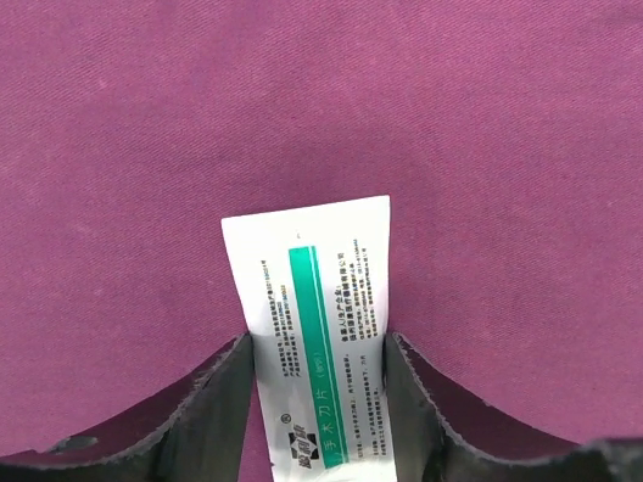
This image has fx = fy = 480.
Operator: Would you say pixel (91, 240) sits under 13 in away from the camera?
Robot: yep
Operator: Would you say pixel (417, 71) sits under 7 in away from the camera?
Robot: yep
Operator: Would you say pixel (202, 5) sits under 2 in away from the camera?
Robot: nope
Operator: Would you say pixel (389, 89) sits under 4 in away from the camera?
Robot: nope
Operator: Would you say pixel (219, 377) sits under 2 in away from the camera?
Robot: nope
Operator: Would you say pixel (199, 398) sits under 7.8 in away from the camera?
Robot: yep
